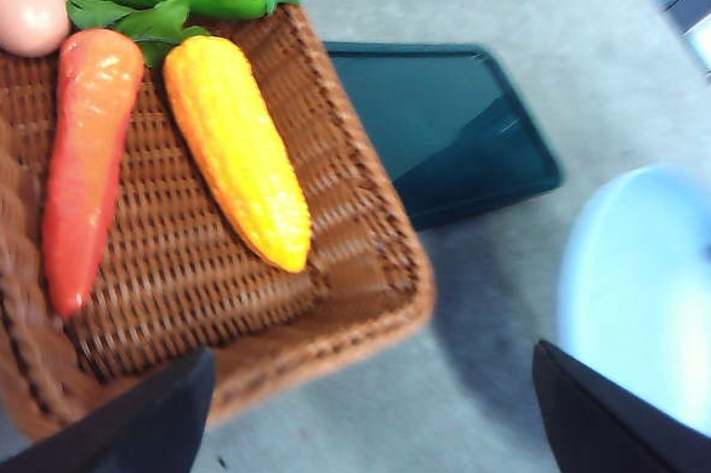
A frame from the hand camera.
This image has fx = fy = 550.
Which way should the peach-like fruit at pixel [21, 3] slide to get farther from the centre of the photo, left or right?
left

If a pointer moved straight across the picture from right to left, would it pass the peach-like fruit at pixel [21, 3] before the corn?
no

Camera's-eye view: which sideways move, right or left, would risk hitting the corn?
left

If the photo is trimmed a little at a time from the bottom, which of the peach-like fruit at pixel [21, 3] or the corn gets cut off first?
the corn

